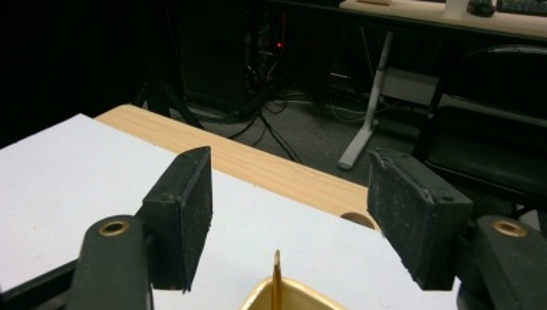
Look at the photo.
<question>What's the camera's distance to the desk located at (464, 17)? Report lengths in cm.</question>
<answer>approximately 96.5 centimetres</answer>
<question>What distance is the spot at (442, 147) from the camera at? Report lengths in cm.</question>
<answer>approximately 94.4 centimetres</answer>
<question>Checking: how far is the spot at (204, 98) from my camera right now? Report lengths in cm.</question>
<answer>approximately 179.8 centimetres</answer>
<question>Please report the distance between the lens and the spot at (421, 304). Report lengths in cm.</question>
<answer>approximately 31.9 centimetres</answer>
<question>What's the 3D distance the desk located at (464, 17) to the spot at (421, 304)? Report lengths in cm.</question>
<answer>approximately 97.0 centimetres</answer>
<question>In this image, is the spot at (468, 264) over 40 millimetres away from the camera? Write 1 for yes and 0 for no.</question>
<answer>1</answer>
